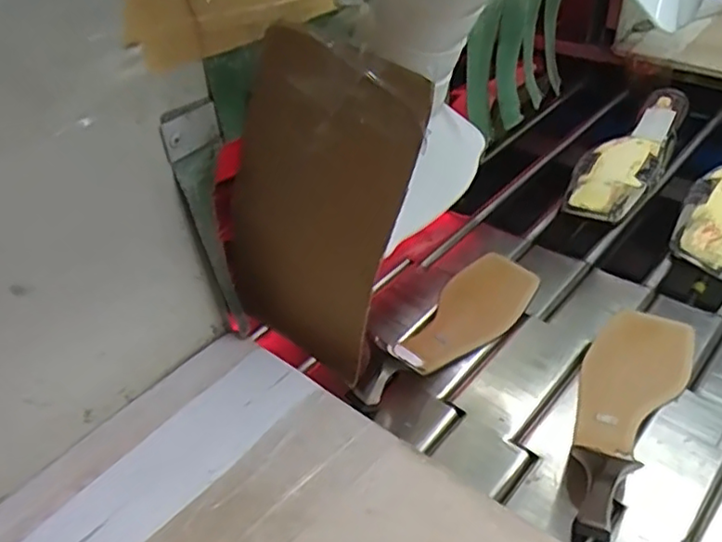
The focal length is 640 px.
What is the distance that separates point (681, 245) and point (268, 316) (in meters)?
0.403

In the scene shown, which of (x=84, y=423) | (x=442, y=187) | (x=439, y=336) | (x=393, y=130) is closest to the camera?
(x=393, y=130)

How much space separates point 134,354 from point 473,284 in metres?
0.312

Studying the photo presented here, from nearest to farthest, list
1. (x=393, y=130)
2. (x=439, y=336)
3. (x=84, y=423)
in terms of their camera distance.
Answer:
(x=393, y=130) → (x=84, y=423) → (x=439, y=336)

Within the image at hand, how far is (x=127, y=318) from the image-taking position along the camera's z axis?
0.445 metres

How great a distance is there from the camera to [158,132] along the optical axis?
0.398 m

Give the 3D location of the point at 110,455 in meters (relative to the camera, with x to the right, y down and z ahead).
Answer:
(-0.170, 0.125, 0.437)

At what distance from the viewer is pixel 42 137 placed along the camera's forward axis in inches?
15.54

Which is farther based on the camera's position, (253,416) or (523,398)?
(523,398)

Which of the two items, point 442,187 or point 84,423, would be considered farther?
point 442,187

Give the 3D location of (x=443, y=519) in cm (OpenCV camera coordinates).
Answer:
(4.9, 14.8, 38.4)

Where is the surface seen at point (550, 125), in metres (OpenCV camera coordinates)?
(0.253, -0.194, 0.859)

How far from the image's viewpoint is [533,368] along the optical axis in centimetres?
53.7

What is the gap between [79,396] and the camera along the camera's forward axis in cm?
42.9

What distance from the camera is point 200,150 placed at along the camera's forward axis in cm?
42.4

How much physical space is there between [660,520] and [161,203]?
0.395 metres

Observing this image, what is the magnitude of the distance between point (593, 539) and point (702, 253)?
31.9cm

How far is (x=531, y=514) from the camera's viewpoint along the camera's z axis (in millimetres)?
457

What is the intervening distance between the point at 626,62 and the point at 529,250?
404 millimetres

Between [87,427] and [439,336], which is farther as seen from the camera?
[439,336]

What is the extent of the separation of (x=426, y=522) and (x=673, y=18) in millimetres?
591

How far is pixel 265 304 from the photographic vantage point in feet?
1.608

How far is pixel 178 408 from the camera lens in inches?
18.14
